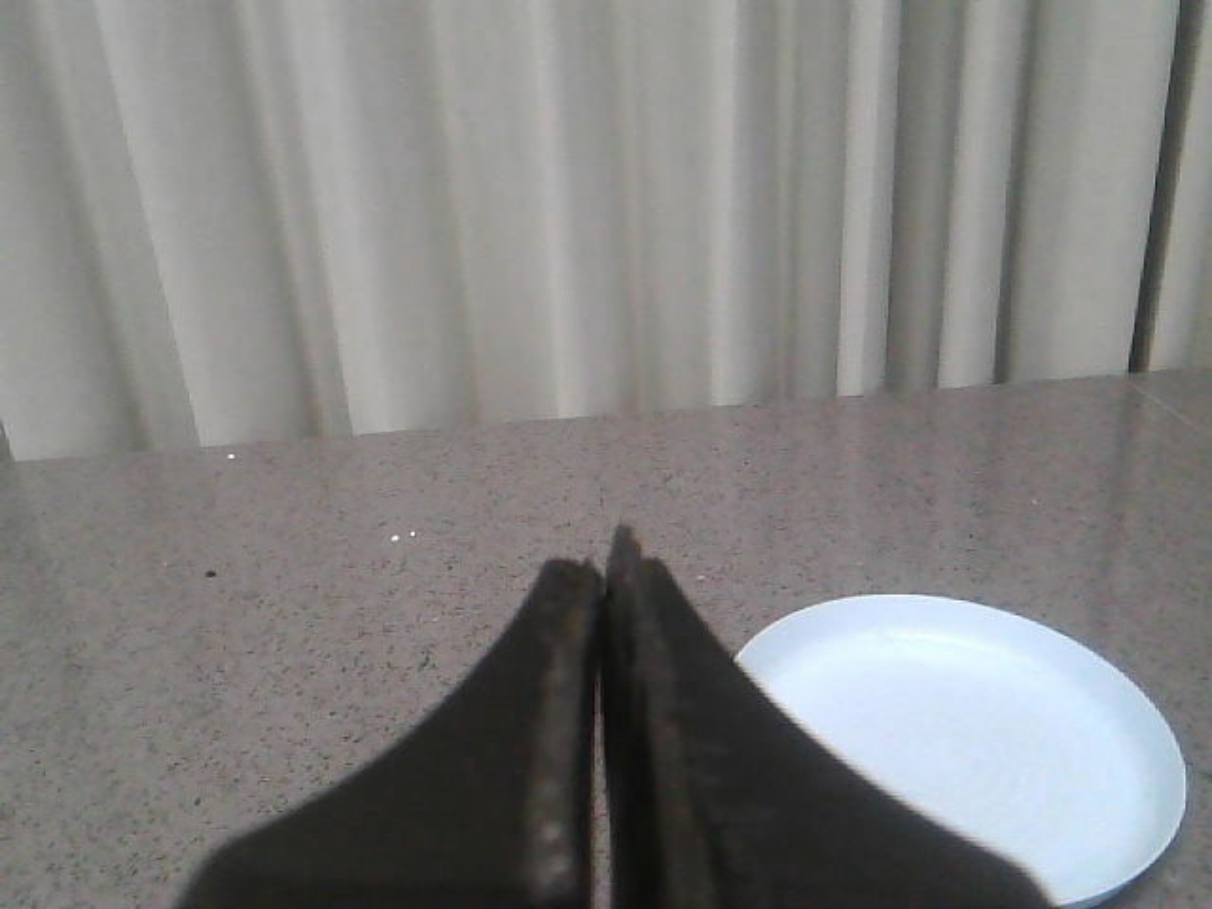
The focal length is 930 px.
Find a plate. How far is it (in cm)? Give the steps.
Pixel: (974, 711)
Opposite edges: (818, 604), (1167, 842)
Apparent size = sqrt((1167 - 818)^2 + (842 - 604)^2) = 422 px
Physical size: about 17.7 cm
Distance = focal length * physical size / apparent size = 930 * 17.7 / 422 = 39.0 cm
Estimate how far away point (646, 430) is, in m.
0.748
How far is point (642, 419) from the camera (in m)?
0.769
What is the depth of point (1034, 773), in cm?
39.2
